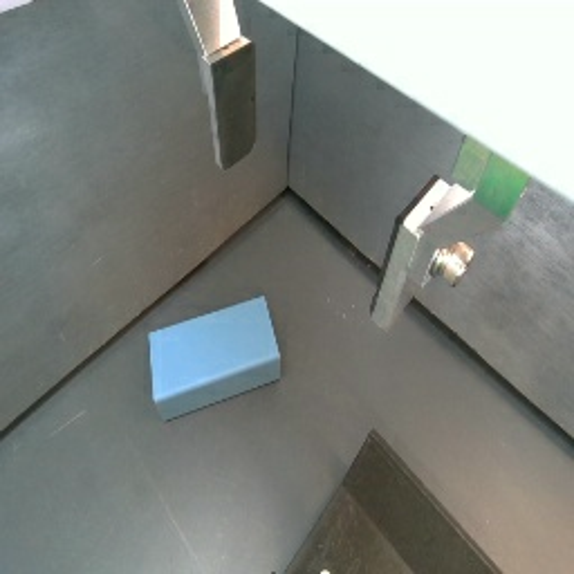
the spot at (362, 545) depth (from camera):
9.5 inches.
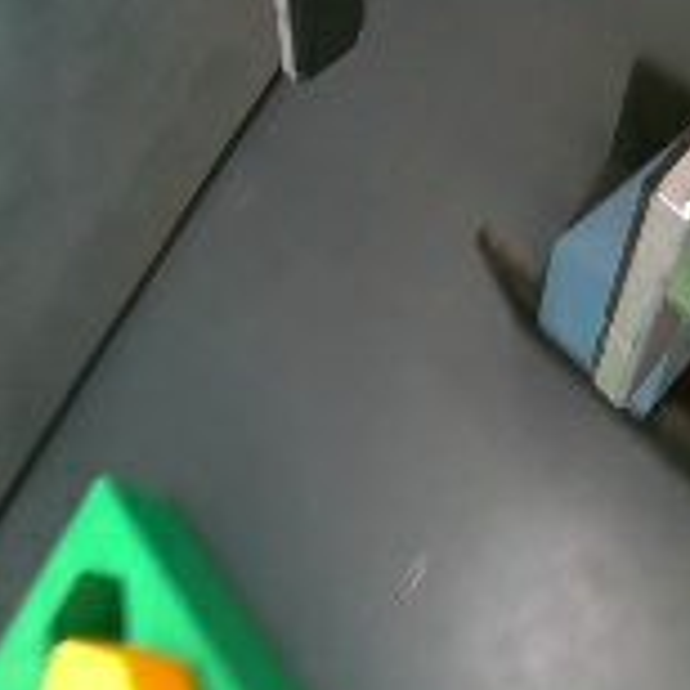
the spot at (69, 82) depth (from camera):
16.9 inches.
